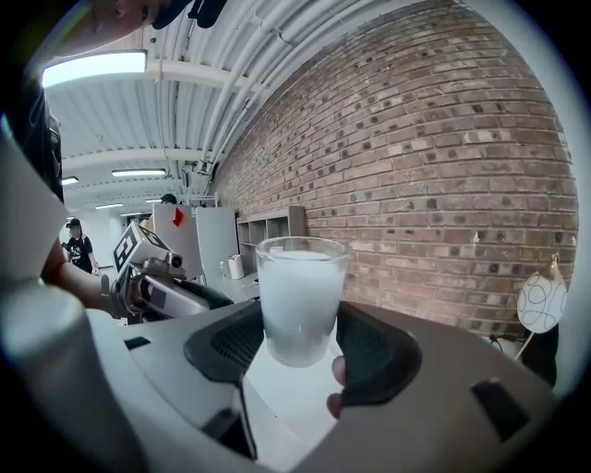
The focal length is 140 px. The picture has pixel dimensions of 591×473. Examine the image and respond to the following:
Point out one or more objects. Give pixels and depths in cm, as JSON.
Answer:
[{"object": "cup", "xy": [300, 296], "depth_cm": 6.5}]

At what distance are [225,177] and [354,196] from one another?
2.511 metres

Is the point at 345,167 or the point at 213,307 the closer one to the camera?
the point at 213,307

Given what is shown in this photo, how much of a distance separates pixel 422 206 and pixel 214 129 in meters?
2.272

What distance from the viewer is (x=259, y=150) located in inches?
50.52

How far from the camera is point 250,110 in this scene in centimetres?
129.2

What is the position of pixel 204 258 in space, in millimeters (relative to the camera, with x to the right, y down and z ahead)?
(-1176, 295, 1549)

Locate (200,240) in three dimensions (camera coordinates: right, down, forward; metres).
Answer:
(-1.204, 0.072, 1.521)

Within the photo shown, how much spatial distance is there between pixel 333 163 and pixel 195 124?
248.8cm

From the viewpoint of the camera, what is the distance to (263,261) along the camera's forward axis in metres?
0.072

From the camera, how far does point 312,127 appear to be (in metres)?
0.761

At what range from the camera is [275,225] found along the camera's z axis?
1.047 metres

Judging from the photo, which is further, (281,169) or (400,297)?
(281,169)

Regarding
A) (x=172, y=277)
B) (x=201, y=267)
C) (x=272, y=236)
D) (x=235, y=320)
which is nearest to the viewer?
(x=235, y=320)

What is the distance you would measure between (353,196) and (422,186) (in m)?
0.309

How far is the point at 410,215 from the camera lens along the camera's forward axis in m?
0.461

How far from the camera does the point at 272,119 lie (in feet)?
3.516

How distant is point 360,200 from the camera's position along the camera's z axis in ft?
2.021
